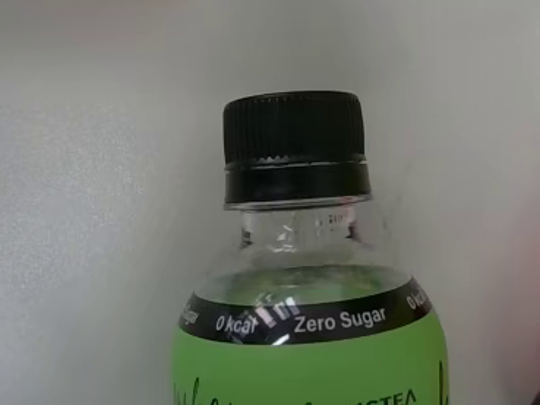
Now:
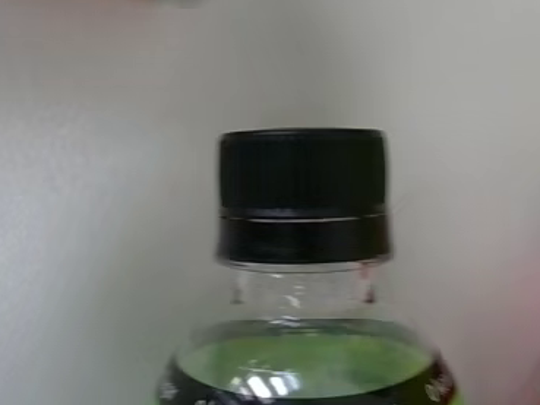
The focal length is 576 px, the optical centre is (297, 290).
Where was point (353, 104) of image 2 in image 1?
[376, 53]
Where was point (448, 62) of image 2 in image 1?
[466, 10]
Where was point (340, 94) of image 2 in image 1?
[364, 43]
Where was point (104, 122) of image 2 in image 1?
[145, 74]
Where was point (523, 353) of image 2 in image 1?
out of view
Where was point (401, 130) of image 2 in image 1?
[423, 77]
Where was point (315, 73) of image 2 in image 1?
[340, 24]
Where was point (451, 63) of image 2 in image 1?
[469, 12]
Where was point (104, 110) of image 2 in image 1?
[145, 63]
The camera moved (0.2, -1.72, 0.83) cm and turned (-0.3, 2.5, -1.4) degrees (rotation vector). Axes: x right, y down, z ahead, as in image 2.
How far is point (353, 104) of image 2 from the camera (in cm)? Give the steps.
Match in image 1: (376, 53)
Lens distortion: small
Corrected for the turn = (376, 53) rotated by (0.3, -2.5, 1.4) degrees = (356, 52)
Disparity in y = 52 - 104 = -52 px
Pixels from centre = 52 - 290 = -238 px
Depth = (focal length * move down - pixels from centre * move ahead) / disparity = (576 * (-1.72) - (-238) * 0.83) / (-52) = (-990.72 - (-197.54)) / (-52) = -793.18 / (-52) = 15.3 cm
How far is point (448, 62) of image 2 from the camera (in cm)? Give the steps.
Match in image 1: (466, 10)
Lens distortion: small
Corrected for the turn = (466, 10) rotated by (0.3, -2.5, 1.4) degrees = (446, 14)
Disparity in y = 14 - 62 = -48 px
Pixels from centre = 14 - 290 = -276 px
Depth = (focal length * move down - pixels from centre * move ahead) / disparity = (576 * (-1.72) - (-276) * 0.83) / (-48) = (-990.72 - (-229.08)) / (-48) = -761.64 / (-48) = 15.9 cm
